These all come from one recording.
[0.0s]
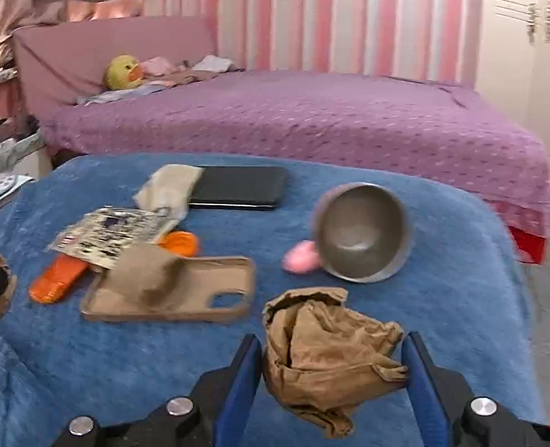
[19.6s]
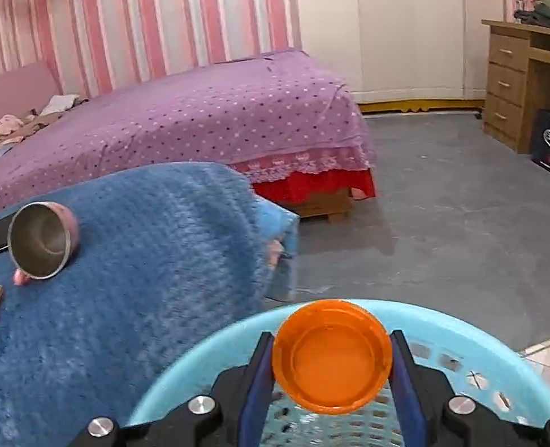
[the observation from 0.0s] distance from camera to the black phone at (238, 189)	41.7 centimetres
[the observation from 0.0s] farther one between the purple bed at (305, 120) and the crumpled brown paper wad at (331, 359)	the purple bed
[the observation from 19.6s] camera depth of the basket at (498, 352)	16.3 centimetres
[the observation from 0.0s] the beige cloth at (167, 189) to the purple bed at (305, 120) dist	69.3 centimetres
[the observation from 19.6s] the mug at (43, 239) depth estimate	34.8 centimetres
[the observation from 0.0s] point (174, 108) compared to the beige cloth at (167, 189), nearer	the beige cloth at (167, 189)
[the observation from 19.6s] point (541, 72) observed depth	126.7 centimetres
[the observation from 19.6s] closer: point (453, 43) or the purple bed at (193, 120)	the purple bed at (193, 120)
